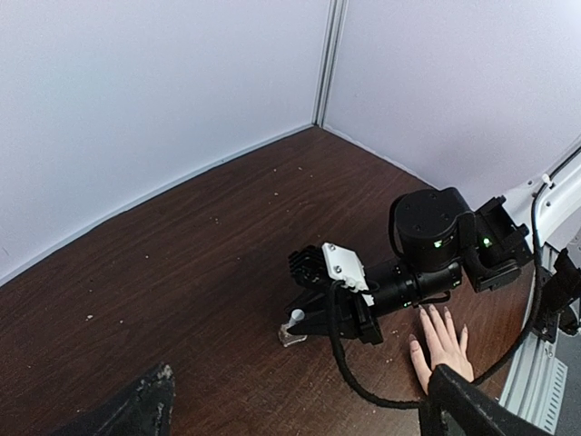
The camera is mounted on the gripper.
The depth of the tabletop seen at (x=263, y=359) is 37cm.
The vector from the spot at pixel (x=311, y=112) to the tabletop seen at (x=263, y=359) has a length of 73cm.
The real-world distance between the spot at pixel (x=132, y=29) and the spot at pixel (x=348, y=137) is approximately 63cm.
Of the pair the spot at pixel (x=162, y=310) and the spot at pixel (x=290, y=213), the one farther out is the spot at pixel (x=290, y=213).
The vector from the spot at pixel (x=546, y=322) to the spot at pixel (x=162, y=310) has a length of 66cm.
Of the spot at pixel (x=132, y=29) and the spot at pixel (x=311, y=112), the more distant from the viewpoint is the spot at pixel (x=311, y=112).
Of the spot at pixel (x=447, y=393) and the spot at pixel (x=348, y=137), the more remote from the camera is the spot at pixel (x=348, y=137).
As the crow flies, the spot at pixel (x=447, y=393) to the spot at pixel (x=290, y=213) is 51cm.
